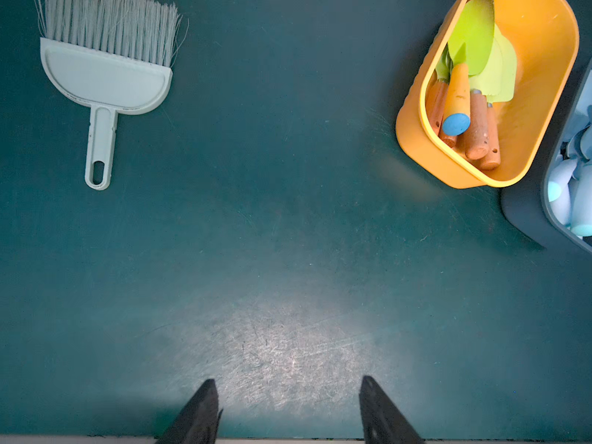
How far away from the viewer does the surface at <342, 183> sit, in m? 0.319
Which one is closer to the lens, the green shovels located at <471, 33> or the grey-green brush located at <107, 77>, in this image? grey-green brush
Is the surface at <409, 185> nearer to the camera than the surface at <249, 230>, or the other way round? surface at <249, 230>
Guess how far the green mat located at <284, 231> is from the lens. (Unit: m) 0.301
